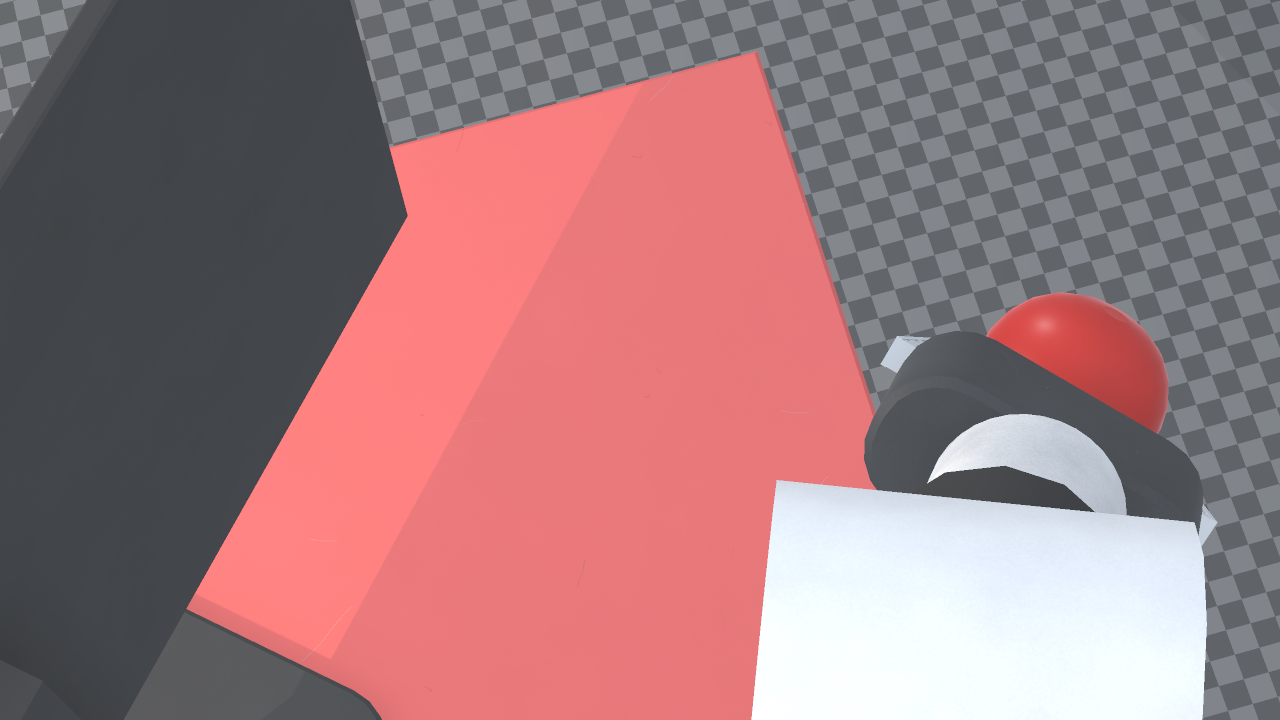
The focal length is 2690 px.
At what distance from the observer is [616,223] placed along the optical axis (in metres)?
1.207

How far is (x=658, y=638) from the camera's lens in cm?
114.0

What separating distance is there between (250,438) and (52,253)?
0.260 metres

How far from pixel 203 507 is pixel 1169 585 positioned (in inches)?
17.73

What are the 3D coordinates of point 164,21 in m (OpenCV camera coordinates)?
(-0.140, -0.099, 0.791)

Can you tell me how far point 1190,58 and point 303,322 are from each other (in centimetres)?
121.9

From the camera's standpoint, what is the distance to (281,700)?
3.691ft

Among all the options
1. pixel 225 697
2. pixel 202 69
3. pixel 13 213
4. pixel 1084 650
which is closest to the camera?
pixel 1084 650

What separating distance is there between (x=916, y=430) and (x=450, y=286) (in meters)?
0.387

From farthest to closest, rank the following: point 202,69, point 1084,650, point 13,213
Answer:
point 202,69, point 13,213, point 1084,650

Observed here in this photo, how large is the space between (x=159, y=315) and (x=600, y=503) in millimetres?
316

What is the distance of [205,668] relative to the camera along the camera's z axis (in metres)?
1.131

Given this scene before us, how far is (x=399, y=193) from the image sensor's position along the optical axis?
108.5 centimetres

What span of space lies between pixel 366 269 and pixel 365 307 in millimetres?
111

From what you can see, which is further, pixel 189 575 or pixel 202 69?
pixel 189 575

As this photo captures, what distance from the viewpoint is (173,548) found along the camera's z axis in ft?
3.302

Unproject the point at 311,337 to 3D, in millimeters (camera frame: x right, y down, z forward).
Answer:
(-129, -9, 1056)

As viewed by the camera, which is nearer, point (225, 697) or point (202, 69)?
point (202, 69)

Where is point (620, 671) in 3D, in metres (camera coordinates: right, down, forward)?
(-0.008, 0.131, 1.136)

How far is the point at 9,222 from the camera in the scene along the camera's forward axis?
75.0cm

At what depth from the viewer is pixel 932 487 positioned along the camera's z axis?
0.772 m

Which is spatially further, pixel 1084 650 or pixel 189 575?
pixel 189 575

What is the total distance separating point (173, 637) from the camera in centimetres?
113.6
